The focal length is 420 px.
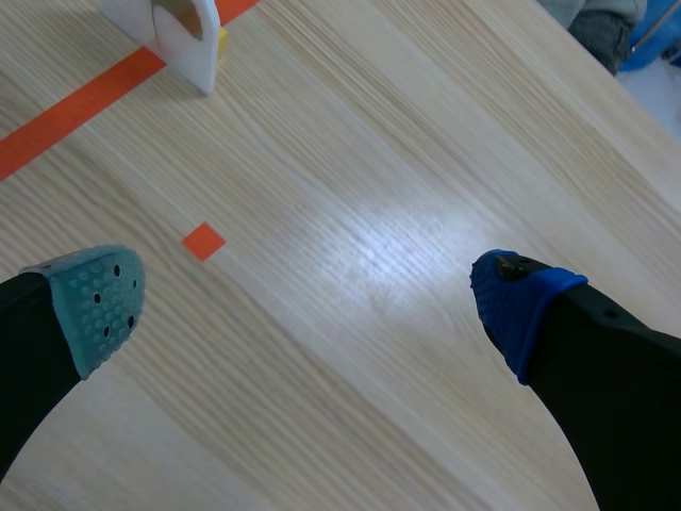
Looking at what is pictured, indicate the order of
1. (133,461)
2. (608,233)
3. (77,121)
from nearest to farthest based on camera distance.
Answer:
(133,461) < (77,121) < (608,233)

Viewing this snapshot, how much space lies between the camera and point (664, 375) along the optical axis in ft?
0.203

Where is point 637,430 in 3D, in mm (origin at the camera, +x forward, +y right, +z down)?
(67, 47, 29)

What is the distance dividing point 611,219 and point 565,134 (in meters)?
0.089

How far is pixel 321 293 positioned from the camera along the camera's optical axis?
0.282m

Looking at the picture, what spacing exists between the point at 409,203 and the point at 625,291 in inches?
8.48

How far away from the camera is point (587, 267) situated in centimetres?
35.7

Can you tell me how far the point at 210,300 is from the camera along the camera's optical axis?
0.851 feet

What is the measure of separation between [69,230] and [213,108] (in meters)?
0.121

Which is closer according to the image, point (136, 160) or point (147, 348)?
point (147, 348)

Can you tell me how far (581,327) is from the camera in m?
0.079

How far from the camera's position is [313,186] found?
29.8 cm

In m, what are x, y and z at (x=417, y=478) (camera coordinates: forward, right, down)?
(0.273, 0.047, 0.149)

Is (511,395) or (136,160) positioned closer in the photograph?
(136,160)

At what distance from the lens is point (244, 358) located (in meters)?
0.258

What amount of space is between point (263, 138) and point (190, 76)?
6.3cm

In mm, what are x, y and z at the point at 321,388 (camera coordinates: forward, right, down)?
(268, -16, 87)

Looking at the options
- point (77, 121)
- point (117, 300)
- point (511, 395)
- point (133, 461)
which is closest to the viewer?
point (117, 300)

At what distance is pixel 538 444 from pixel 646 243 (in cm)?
22.0

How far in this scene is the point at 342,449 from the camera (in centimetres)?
26.3

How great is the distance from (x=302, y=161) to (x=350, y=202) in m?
0.045

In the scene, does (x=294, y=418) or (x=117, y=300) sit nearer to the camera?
(x=117, y=300)

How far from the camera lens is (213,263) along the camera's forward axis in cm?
26.5
